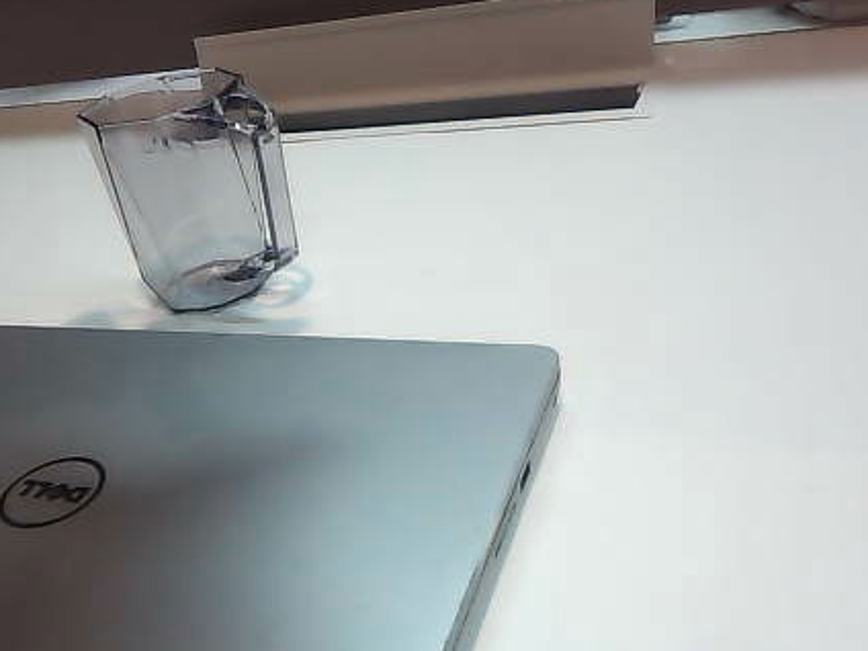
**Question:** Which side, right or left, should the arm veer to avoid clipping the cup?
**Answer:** Right.

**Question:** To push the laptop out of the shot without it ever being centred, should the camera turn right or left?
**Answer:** Right.

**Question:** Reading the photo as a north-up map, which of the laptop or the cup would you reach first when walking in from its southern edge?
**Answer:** The laptop.

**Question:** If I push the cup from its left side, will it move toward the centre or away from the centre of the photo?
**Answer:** Toward the centre.

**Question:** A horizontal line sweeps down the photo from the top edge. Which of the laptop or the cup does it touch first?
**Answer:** The cup.

